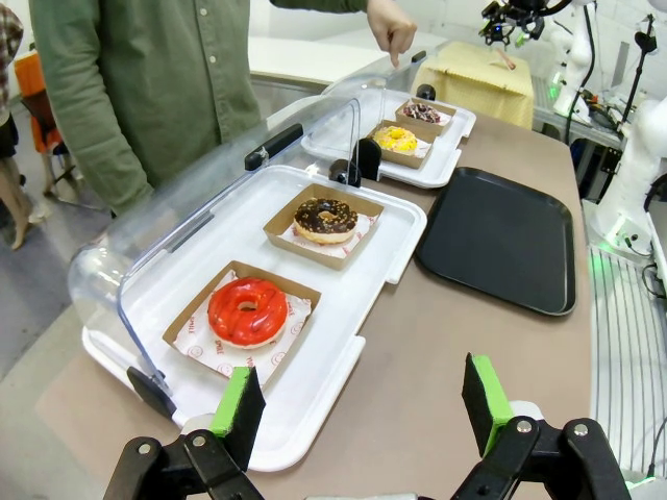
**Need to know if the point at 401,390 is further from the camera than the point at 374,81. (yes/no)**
no

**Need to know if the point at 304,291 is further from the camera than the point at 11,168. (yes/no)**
no

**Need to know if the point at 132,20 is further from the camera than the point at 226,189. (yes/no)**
yes

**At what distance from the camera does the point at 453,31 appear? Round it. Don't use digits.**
eighty-four inches

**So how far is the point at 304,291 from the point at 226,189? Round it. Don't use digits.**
seven inches

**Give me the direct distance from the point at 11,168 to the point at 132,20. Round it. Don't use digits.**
seventy-nine inches

